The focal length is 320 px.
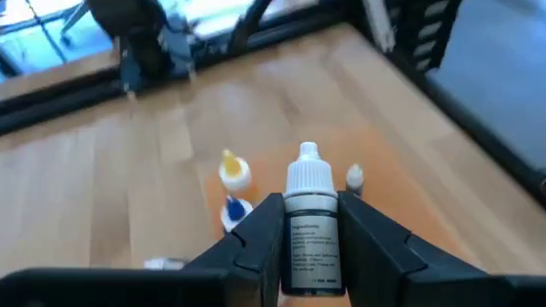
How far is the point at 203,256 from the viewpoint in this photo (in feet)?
0.211

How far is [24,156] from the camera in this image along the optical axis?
0.470 metres

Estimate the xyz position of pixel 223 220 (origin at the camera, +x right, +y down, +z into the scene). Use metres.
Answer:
(-0.041, 0.054, 0.256)

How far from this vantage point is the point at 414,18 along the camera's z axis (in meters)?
0.620

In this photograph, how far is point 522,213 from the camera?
12.85 inches

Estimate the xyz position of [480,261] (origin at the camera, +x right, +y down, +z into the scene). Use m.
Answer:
(0.198, 0.103, 0.301)

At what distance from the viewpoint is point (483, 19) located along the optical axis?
2.049 meters

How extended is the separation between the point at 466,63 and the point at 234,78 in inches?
69.15

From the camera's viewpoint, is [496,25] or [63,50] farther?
[63,50]

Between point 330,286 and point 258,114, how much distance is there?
15.33 inches

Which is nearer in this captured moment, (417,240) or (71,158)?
(417,240)

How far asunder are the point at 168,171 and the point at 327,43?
349mm

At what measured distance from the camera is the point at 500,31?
193.6cm

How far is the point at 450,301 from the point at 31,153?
0.582m

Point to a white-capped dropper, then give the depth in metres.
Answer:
(308,230), 0.093 metres

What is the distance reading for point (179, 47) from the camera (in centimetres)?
53.6

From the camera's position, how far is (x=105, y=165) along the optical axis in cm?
43.9
